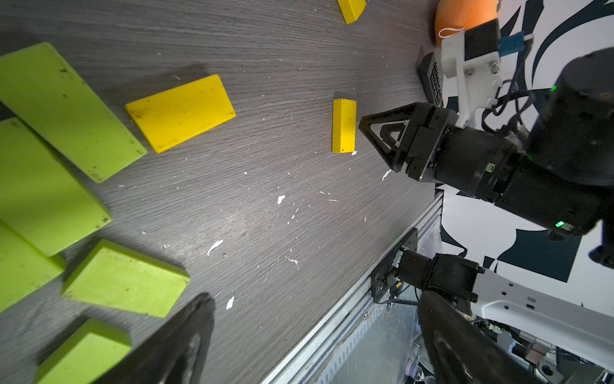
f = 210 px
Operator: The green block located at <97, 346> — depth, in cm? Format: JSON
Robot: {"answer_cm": 13}
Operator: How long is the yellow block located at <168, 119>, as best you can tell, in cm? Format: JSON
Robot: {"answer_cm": 6}
